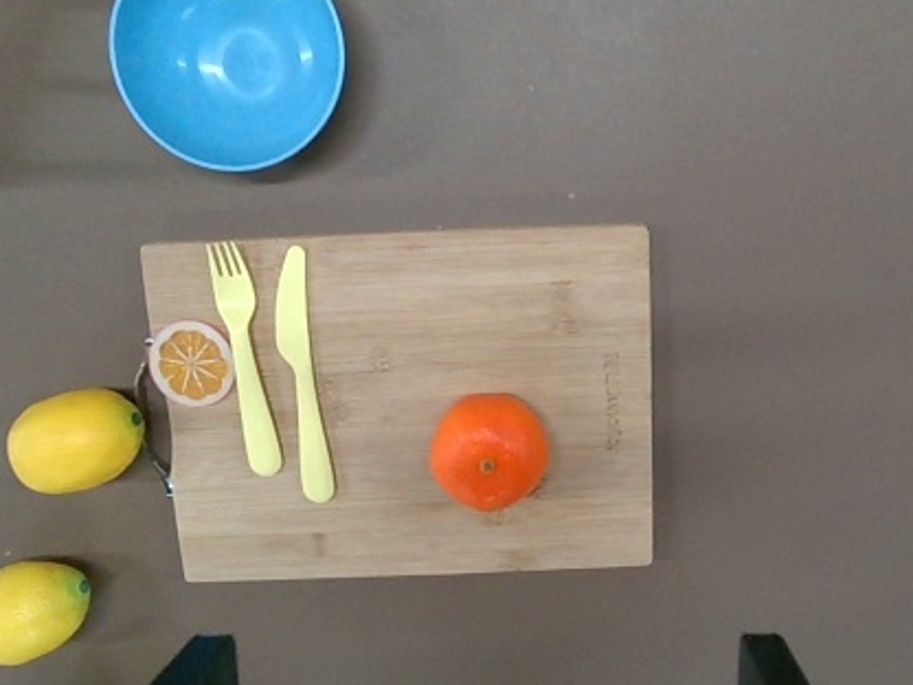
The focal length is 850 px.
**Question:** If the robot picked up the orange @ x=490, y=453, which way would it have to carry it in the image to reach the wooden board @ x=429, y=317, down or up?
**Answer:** up

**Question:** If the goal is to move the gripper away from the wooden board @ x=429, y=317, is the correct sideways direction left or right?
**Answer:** right

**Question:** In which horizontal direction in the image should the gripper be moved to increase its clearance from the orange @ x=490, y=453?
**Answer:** right

